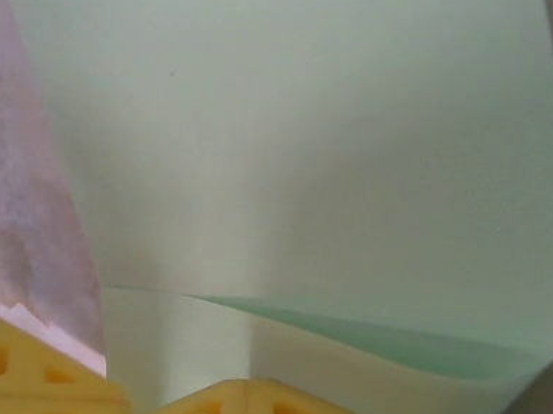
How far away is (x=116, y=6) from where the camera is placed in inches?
3.67

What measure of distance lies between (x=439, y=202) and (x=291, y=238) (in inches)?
0.89

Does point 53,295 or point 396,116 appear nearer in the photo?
point 396,116

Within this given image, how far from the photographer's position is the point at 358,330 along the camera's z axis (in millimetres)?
74

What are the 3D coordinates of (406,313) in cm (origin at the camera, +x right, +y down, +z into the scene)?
(1.5, 1.3, 6.9)

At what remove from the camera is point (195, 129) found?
8.7cm

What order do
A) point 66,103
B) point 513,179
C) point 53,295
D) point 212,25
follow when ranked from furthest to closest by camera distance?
point 53,295 → point 66,103 → point 212,25 → point 513,179

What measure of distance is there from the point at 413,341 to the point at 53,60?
0.088 meters

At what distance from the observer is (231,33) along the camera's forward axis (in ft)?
0.253

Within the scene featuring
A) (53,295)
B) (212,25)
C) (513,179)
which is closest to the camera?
(513,179)

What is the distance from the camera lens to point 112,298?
11.6cm

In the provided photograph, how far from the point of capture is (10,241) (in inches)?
5.95

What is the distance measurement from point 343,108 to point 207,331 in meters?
0.048

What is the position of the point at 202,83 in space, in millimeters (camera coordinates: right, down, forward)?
(-11, -18, 83)

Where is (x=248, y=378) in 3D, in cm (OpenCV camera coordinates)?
(-0.5, 2.7, 9.0)

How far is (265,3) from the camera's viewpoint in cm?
7.2

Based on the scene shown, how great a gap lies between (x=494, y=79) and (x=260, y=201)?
3.6cm

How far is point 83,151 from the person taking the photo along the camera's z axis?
11.2 cm

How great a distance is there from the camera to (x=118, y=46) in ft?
0.314

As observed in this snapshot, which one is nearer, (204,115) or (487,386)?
(487,386)

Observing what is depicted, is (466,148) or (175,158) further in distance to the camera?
(175,158)

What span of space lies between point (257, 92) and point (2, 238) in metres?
0.111
